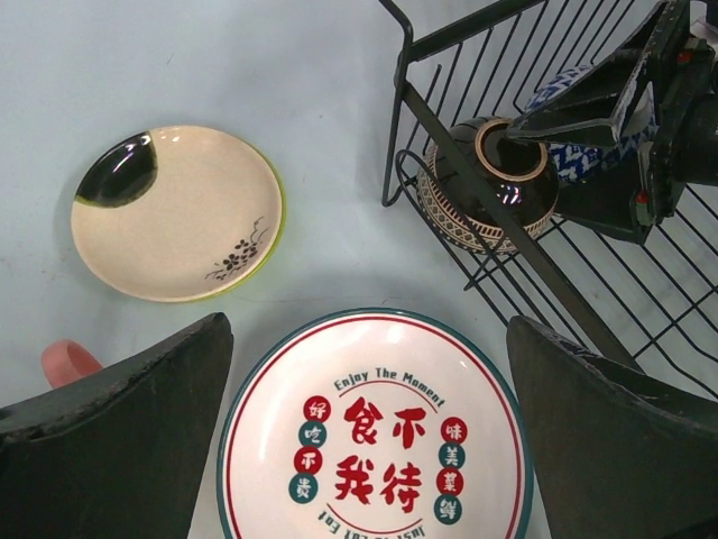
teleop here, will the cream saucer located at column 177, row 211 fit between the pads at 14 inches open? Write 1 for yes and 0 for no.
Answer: 1
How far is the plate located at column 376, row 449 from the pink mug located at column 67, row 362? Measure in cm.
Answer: approx 19.2 centimetres
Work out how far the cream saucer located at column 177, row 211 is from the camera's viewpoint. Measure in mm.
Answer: Around 379 millimetres.
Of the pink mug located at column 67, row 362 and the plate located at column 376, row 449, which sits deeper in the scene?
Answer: The plate, I'd say.
